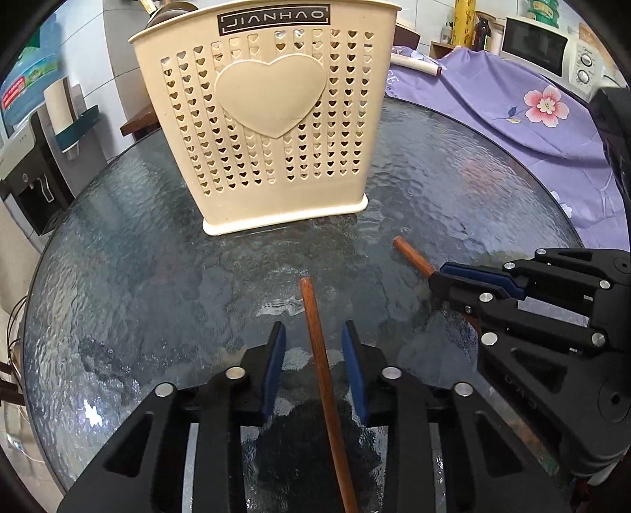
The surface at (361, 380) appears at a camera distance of 8 cm.
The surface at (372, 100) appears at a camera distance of 11 cm.
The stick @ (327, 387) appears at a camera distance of 11 cm.
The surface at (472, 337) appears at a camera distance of 12 cm.
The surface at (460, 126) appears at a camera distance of 35 cm.
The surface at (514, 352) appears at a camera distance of 6 cm.
